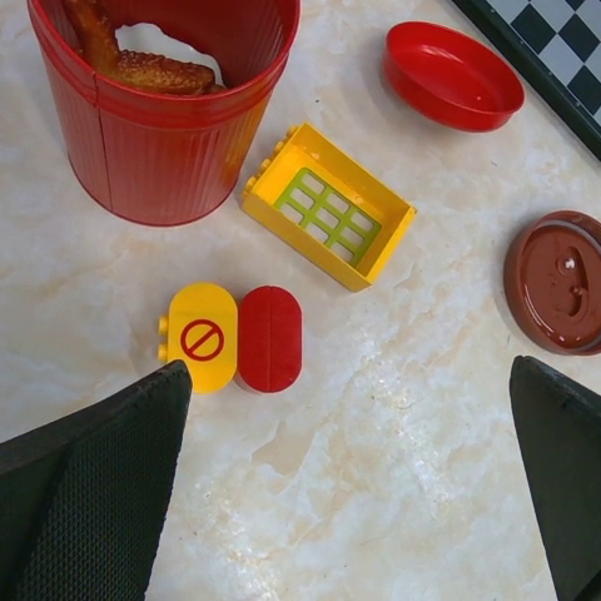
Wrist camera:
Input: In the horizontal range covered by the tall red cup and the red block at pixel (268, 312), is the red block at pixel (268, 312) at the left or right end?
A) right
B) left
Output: A)
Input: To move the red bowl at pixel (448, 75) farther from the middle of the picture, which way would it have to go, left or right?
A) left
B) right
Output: B)
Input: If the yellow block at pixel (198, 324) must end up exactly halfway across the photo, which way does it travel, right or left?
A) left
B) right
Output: B)
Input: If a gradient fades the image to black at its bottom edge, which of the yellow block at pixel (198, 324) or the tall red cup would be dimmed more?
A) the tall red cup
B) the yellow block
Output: B)
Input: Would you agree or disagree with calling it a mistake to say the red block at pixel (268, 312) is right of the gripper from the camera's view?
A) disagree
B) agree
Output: B)
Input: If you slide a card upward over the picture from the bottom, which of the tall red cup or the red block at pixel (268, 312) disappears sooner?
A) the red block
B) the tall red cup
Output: A)
